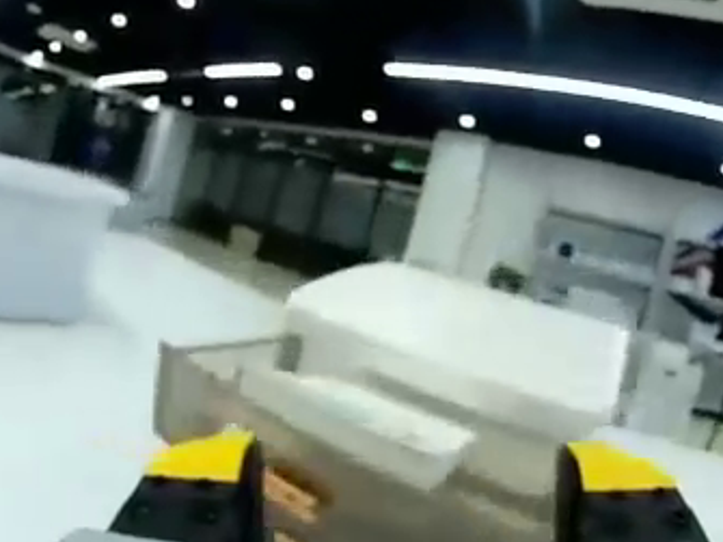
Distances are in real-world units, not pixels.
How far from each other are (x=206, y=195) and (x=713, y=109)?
6267 mm

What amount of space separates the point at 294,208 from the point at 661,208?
4494 millimetres

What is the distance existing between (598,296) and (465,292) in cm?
357.4

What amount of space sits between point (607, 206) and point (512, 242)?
121.5 cm

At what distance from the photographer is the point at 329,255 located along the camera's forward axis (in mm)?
5738

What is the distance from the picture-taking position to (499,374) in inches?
9.79

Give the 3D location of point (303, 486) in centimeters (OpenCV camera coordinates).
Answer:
(-2.8, 9.5, 18.6)

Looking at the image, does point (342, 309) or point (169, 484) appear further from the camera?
point (342, 309)

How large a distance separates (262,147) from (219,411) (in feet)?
20.475

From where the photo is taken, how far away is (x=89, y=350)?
2.051ft

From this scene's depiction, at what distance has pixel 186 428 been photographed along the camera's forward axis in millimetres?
225

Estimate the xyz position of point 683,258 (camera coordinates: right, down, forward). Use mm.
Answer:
(3375, -74, 3976)

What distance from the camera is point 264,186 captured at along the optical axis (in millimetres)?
6032

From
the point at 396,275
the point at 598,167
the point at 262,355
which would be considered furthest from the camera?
the point at 598,167

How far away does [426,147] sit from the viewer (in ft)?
17.654

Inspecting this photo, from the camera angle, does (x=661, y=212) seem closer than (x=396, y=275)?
No

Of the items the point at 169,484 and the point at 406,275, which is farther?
the point at 406,275

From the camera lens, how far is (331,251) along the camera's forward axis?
573.2 centimetres

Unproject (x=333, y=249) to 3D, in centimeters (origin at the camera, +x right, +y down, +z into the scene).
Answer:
(-35.3, -26.6, 572.6)

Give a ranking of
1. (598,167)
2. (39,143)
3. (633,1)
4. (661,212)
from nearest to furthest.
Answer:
(633,1), (661,212), (598,167), (39,143)

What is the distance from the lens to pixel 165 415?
0.233 metres

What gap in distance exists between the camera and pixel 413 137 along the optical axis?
542.8cm

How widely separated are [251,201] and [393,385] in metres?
6.106
